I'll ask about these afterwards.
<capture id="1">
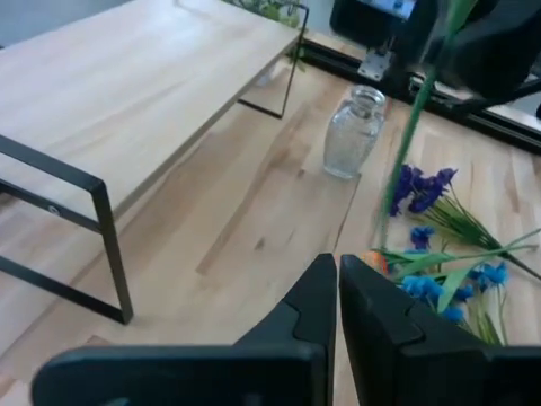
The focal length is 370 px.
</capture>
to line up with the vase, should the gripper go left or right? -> right
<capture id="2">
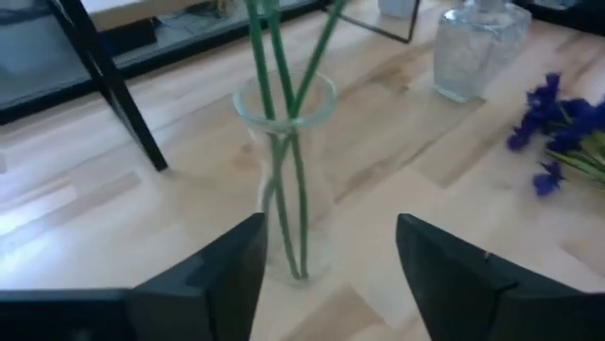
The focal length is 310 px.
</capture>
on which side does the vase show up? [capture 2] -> right
